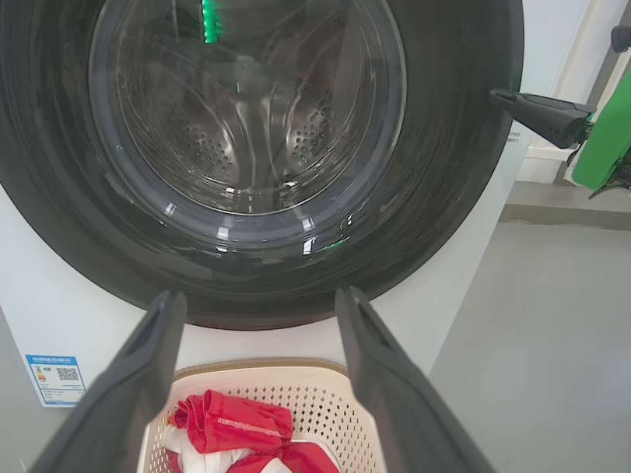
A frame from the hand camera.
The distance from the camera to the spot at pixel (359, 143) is 0.427 m.
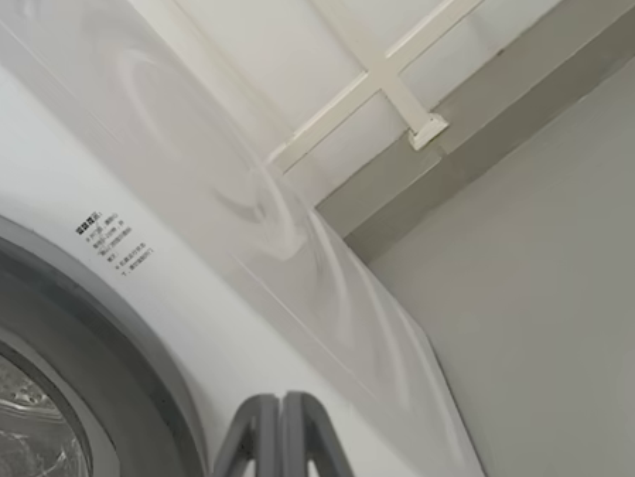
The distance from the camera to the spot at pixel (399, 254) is 1.325 m.
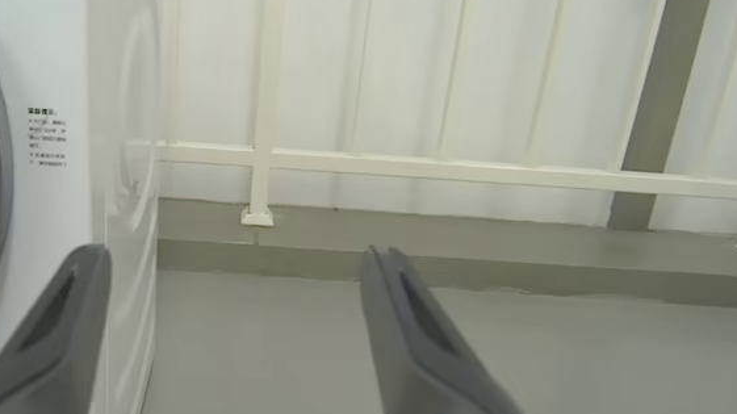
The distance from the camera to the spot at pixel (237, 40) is 1.455 m.
